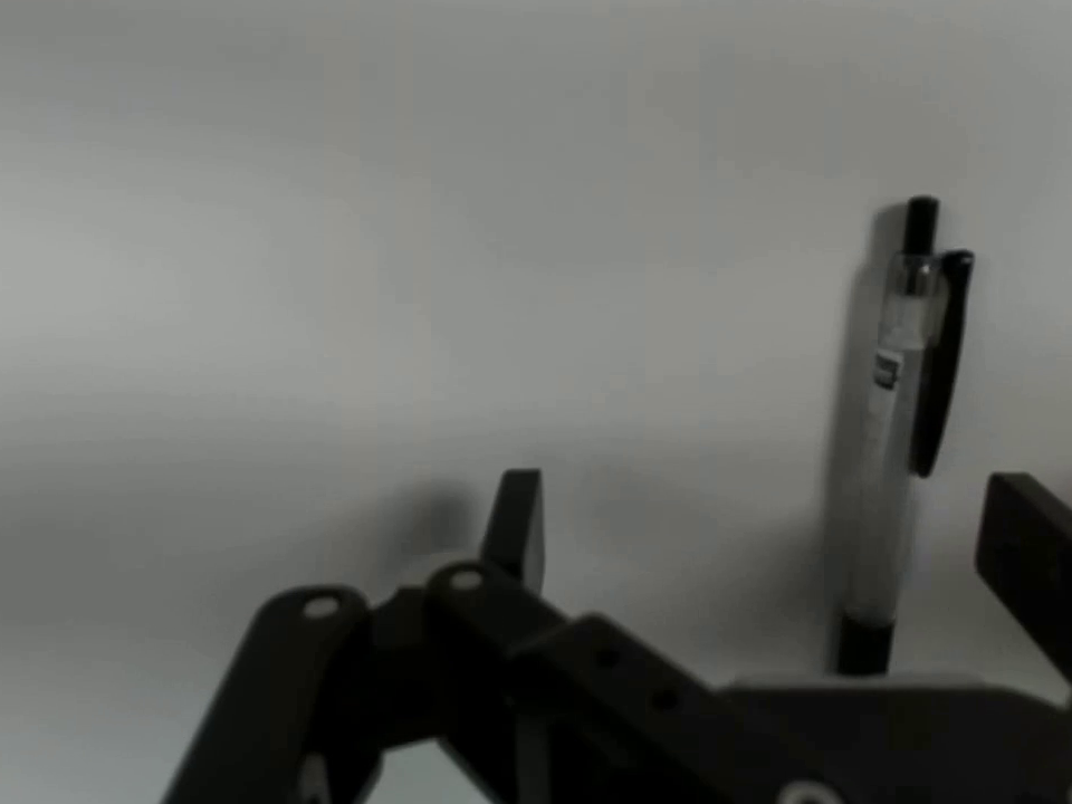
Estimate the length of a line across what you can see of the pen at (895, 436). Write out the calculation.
Actual size: about 1.6 cm
Endpoints: (861, 429), (940, 447)
Size in the image = sqrt((940 - 861)^2 + (447 - 429)^2) = 81 px
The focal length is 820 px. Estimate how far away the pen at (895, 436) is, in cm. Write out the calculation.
Depth = focal length * actual size / size in the image = 820 * 1.6 / 81 = 16.2 cm
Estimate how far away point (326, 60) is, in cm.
14.7
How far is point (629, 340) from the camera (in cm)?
16.4
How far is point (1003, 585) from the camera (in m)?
0.153
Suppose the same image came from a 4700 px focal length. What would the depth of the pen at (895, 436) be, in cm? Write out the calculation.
Depth = focal length * actual size / size in the image = 4700 * 1.6 / 81 = 92.8 cm
